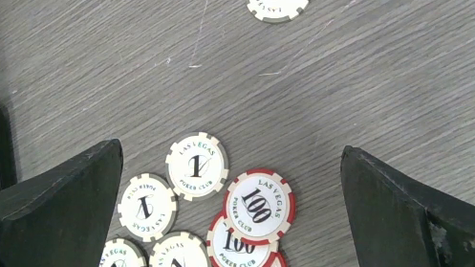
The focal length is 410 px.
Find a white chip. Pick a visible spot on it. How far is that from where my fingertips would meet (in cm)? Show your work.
Where the fingertips would meet: at (227, 154), depth ≈ 14.9 cm
White chip: at (196, 158), depth ≈ 24.1 cm
Forward = object depth - fingertip depth = 24.1 - 14.9 = 9.2 cm
Right of the fingertips ≈ -2.0 cm
Down from the fingertips ≈ 1.3 cm
Total distance = √(forward² + right² + down²) = √(9.2² + (-2.0)² + 1.3²) = 9.5 cm
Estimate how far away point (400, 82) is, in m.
0.21
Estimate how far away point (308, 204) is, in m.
0.22
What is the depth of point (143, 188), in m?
0.25
